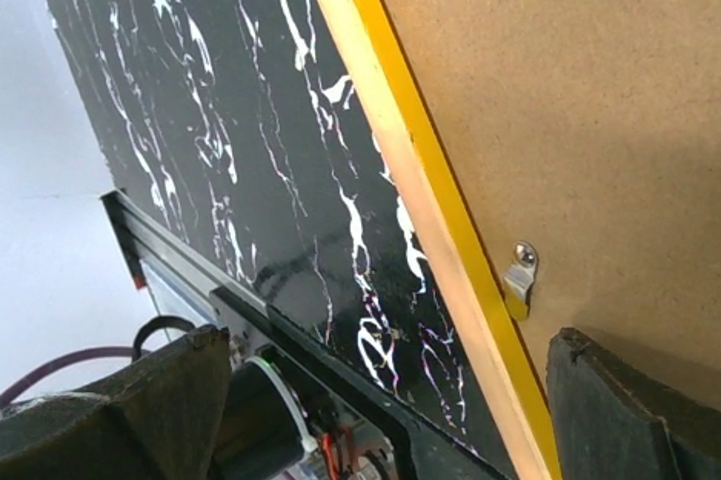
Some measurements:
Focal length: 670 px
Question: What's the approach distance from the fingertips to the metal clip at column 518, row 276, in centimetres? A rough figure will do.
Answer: 2

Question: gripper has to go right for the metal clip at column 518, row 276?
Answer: yes

